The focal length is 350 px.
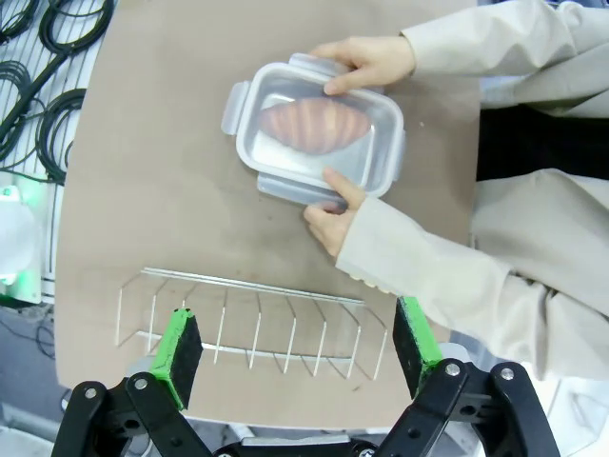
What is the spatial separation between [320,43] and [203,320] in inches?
17.07

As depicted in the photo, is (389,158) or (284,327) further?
(284,327)

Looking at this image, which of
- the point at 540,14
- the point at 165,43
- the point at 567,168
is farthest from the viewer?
the point at 165,43

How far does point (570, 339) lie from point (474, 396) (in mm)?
332

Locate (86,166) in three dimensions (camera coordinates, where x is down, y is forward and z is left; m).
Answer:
(-0.096, 0.408, 0.311)

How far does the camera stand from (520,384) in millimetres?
79

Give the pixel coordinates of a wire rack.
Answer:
[253,325]

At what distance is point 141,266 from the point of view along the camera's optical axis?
0.425 m

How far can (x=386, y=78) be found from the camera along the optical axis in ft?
1.159

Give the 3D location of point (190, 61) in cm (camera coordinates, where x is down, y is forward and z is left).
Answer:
(-25.1, 43.7, 17.0)

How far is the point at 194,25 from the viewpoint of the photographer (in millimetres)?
436

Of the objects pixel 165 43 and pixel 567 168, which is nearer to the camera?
pixel 567 168

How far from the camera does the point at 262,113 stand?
41.8 centimetres

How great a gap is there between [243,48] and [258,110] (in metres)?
0.123

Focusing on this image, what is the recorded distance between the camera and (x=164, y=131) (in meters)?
0.431

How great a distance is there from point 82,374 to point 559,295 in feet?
2.132

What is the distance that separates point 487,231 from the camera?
0.470 metres

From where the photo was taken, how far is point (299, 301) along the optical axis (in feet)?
1.514
